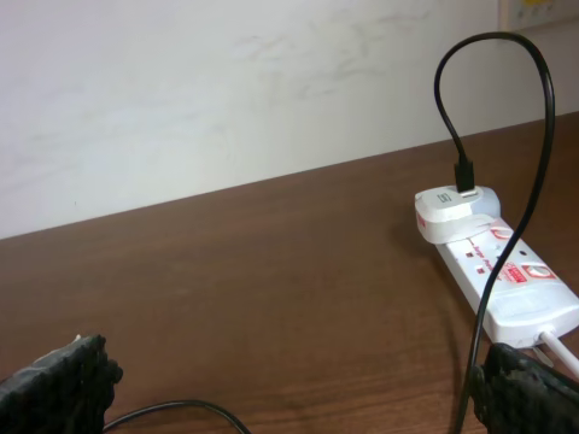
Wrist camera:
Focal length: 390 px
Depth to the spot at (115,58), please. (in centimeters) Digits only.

54.2

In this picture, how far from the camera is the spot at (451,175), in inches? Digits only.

20.1

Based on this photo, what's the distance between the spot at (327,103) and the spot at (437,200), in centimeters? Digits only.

28.4

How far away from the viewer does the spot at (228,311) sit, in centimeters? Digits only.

37.8

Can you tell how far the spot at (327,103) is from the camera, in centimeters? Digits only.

58.1

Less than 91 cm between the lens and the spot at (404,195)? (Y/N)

Y.

